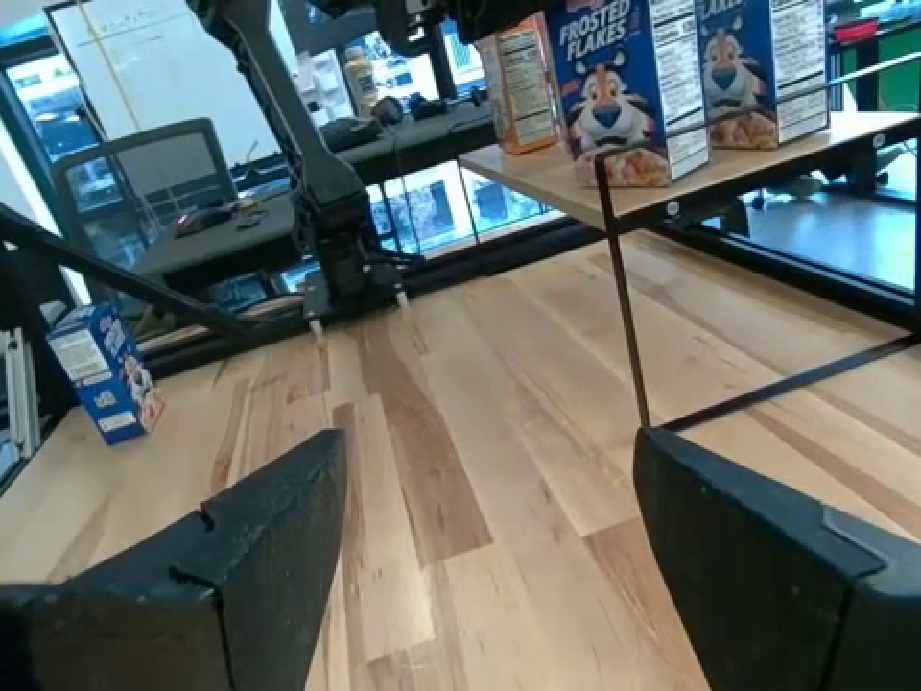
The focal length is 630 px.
check: width of the blue cereal box at (93, 344) < 5 cm? (yes/no) no
How long is the blue cereal box at (93, 344) in actual size (centimeters)? 13.1 cm
